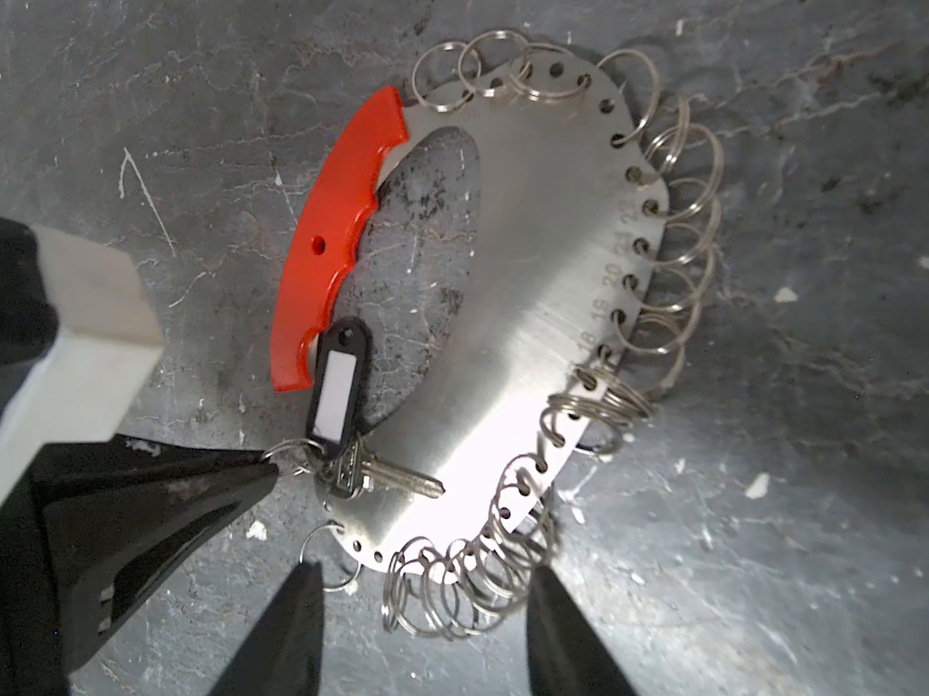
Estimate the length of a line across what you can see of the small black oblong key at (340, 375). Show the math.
Physical span ≈ 5.3 cm
Edge pixels: (328, 461), (349, 317)
Span in pixels = sqrt((349 - 328)^2 + (461 - 317)^2) = 146 px
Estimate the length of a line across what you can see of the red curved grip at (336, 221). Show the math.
Physical span ≈ 11.7 cm
Edge pixels: (273, 383), (389, 87)
Span in pixels = sqrt((389 - 273)^2 + (383 - 87)^2) = 318 px
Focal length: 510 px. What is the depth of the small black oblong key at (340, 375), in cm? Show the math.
Distance = focal length * physical span / span in pixels = 510 * 5.3 / 146 = 18.5 cm
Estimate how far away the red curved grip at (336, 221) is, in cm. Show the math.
Distance = focal length * physical span / span in pixels = 510 * 11.7 / 318 = 18.8 cm
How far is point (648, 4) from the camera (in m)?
0.140
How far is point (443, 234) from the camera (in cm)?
17.4
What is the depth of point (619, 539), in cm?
14.6
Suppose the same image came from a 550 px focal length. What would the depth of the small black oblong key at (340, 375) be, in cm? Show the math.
Distance = focal length * physical span / span in pixels = 550 * 5.3 / 146 = 20.0 cm
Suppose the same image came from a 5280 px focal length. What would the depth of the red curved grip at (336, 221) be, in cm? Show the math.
Distance = focal length * physical span / span in pixels = 5280 * 11.7 / 318 = 194.3 cm
